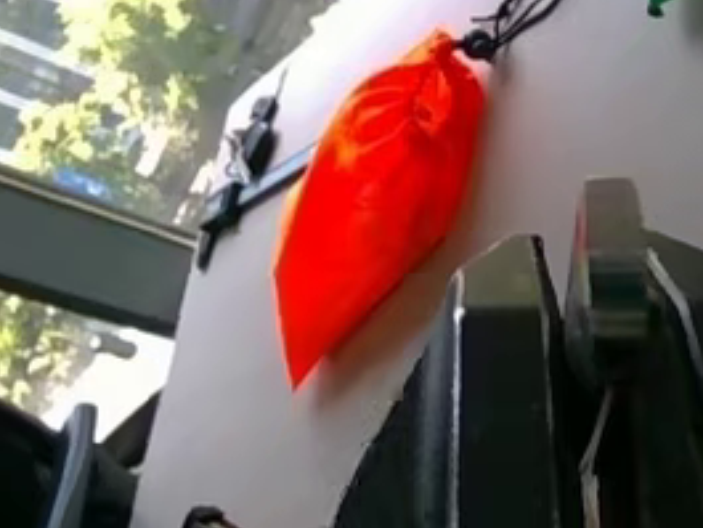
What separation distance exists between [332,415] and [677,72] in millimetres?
289

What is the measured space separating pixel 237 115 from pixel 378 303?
1.243 ft

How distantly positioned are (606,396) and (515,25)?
0.49 meters

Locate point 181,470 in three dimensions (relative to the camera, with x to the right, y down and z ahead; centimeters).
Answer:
(-12.4, 15.8, 82.9)

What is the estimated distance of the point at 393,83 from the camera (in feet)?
1.77

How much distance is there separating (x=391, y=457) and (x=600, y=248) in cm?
2.2

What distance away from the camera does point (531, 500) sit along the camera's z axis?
60 millimetres

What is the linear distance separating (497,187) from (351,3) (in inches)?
12.85

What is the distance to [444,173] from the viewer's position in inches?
20.80

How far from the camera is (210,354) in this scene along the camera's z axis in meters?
0.84

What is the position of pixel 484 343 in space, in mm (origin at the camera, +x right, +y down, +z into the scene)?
(9, 6, 73)

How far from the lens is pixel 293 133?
816 millimetres

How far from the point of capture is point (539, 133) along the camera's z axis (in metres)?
0.49

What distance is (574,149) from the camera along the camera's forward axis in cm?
46.5

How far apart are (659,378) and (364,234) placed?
18.53 inches

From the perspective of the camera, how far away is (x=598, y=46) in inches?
18.55

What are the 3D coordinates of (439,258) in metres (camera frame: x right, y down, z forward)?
(0.047, -0.001, 0.542)

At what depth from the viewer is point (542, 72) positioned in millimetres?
508
